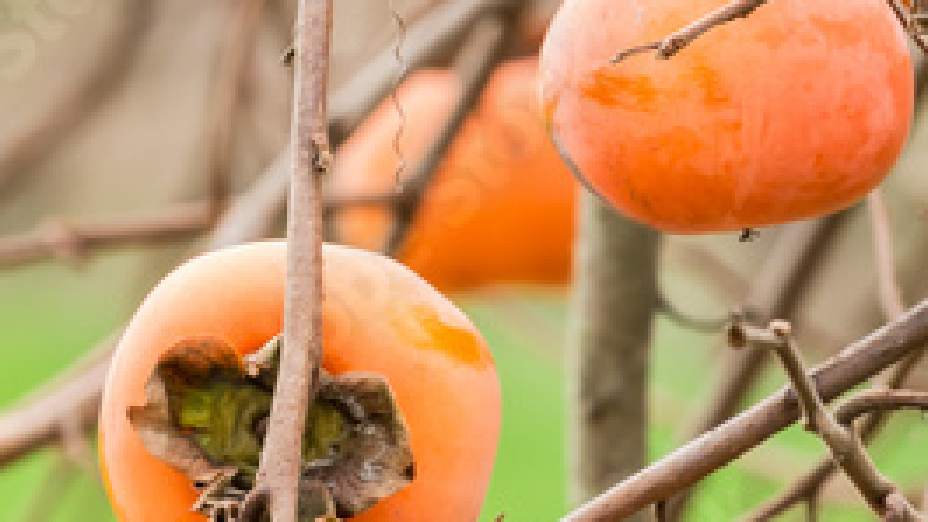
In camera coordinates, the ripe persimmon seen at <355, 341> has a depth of 86.4 cm.
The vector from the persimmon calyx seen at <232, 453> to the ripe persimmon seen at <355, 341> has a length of 2.9 cm.
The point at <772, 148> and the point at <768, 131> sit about 0.4 cm from each other.
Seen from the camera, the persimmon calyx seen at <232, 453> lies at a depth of 86.8 cm.
